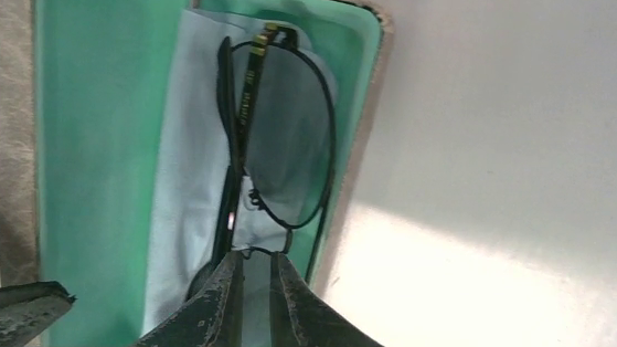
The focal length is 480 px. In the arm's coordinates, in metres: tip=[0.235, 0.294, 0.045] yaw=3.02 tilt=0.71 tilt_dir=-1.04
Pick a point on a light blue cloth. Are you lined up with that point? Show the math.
Light blue cloth: pixel (190, 174)
Spot straight below the gripper: (297, 226)
Gap right in the picture ~ -0.039 m
Gap up in the picture ~ 0.017 m
Picture right, in the arm's axes = (cos(yaw), sin(yaw)) = (cos(3.02), sin(3.02)) = (-0.993, 0.121)
Picture up, in the arm's axes = (-sin(yaw), cos(yaw)) = (-0.121, -0.993)
Move = gap right * picture right + gap up * picture up = -0.039 * (-0.993, 0.121) + 0.017 * (-0.121, -0.993) = (0.037, -0.022) m
Target = tip + move = (0.235, 0.294) + (0.037, -0.022) = (0.272, 0.272) m
Distance to move = sqrt(0.037**2 + (-0.022)**2) = 0.043 m
Lined up (within 0.02 m)? 0.043 >= 0.02, so no
